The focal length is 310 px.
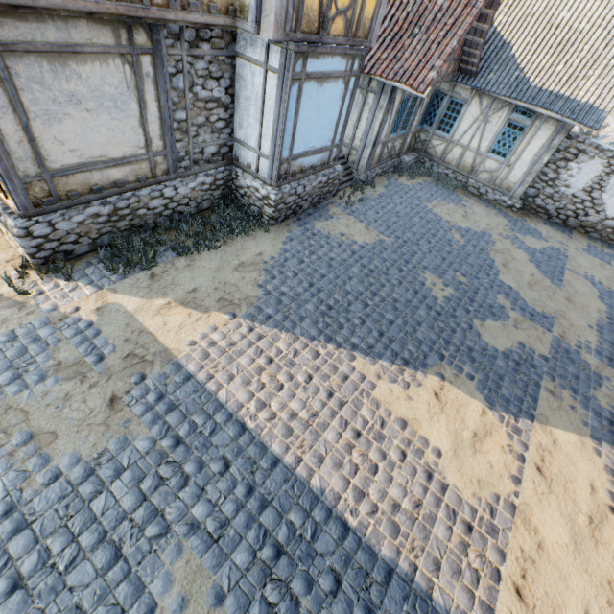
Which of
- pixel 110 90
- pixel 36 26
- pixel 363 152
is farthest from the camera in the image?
pixel 363 152

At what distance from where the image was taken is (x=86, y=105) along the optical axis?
5316 millimetres

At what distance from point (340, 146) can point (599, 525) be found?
10314 mm

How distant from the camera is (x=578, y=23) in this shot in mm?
10523

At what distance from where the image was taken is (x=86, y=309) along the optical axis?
5.70 m

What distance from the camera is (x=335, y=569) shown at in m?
3.90

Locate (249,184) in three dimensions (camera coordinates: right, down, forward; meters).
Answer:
(-1.56, -3.33, 8.37)

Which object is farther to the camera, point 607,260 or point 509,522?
point 607,260

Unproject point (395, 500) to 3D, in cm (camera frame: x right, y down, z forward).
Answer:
(132, 288, 458)

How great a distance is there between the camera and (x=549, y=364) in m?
7.21

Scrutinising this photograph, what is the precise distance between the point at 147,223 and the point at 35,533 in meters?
6.01

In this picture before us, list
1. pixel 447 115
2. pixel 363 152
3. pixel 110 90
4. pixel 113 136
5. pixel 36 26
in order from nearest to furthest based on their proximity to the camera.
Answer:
pixel 36 26, pixel 110 90, pixel 113 136, pixel 363 152, pixel 447 115

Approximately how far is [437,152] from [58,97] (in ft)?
45.0

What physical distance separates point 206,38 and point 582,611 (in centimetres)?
1132

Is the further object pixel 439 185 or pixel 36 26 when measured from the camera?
pixel 439 185

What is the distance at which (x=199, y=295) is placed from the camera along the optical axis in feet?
21.3

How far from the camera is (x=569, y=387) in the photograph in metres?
6.84

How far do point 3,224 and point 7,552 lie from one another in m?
5.32

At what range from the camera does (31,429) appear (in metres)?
4.25

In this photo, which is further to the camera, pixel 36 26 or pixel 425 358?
pixel 425 358

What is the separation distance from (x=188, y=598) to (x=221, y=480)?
121 cm

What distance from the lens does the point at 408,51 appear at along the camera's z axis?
914 centimetres

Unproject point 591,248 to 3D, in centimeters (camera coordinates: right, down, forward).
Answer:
(1118, -228, 1206)
